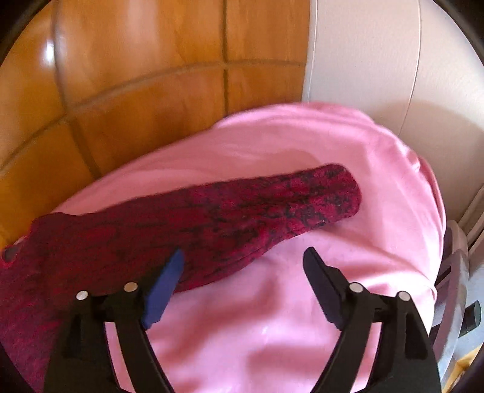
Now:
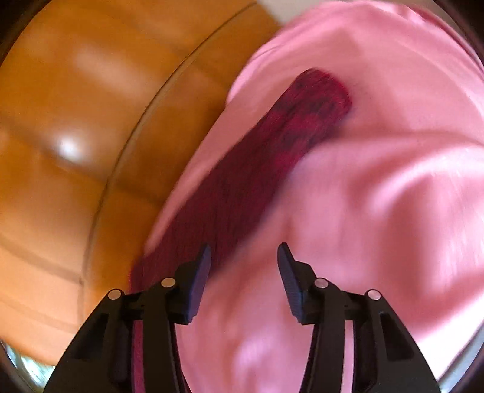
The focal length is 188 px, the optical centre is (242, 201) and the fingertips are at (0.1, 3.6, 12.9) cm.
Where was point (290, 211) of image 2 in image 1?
[275, 272]
